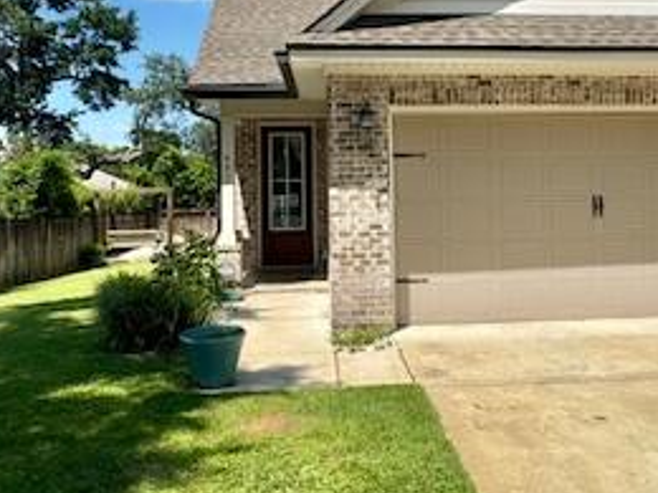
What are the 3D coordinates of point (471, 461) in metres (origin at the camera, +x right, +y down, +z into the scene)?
(0.93, 1.35, 4.79)

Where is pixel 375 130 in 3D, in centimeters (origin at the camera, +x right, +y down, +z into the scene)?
(55, -135, 820)

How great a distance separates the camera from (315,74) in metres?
8.85

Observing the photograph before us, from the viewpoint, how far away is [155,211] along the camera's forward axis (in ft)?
102

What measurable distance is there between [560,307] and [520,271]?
2.20 feet

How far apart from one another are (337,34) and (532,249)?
342cm

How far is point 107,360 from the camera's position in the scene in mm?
7668

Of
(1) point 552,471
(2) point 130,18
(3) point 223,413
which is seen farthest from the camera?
(2) point 130,18

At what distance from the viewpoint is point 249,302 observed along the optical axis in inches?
423

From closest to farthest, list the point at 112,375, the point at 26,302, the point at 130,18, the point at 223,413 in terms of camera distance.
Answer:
the point at 223,413
the point at 112,375
the point at 26,302
the point at 130,18

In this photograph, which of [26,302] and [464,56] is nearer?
[464,56]

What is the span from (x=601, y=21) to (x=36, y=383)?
7.31m

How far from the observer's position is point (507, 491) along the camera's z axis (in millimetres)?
4314

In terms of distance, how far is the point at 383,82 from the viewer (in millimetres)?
8198

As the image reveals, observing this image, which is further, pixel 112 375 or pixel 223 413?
pixel 112 375

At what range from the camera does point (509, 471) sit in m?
4.61

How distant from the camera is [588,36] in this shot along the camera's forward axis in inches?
314

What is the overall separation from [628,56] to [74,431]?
655 cm

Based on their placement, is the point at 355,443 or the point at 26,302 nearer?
the point at 355,443

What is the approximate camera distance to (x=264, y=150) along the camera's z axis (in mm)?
13186

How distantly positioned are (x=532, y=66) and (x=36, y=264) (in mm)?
12980

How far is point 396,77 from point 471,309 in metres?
2.90

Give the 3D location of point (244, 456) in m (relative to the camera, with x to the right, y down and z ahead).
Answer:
(-0.53, 1.34, 4.99)
